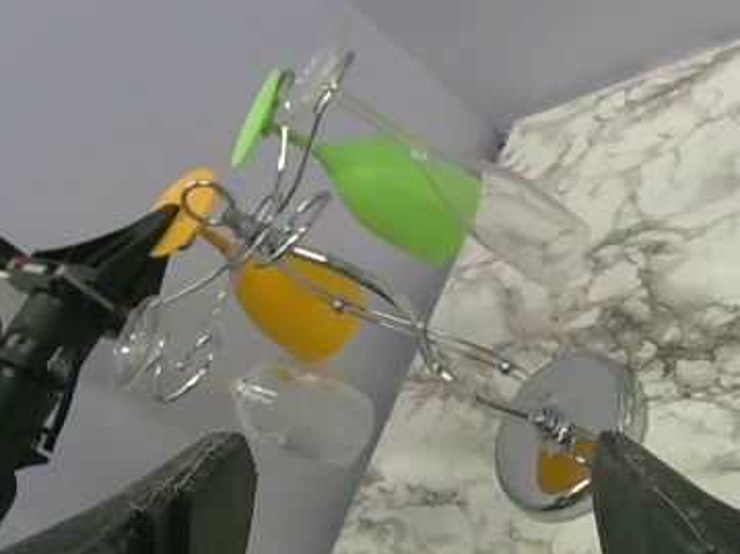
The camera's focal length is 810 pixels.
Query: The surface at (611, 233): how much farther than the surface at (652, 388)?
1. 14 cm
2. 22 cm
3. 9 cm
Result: 1.
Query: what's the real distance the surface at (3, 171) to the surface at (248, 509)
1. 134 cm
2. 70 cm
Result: 2.
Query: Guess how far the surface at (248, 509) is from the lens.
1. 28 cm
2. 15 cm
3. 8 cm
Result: 2.
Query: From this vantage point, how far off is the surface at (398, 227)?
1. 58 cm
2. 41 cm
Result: 1.
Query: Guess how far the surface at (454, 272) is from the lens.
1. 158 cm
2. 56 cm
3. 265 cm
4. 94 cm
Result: 4.
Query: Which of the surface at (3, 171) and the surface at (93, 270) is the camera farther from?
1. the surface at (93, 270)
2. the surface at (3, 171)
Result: 2.
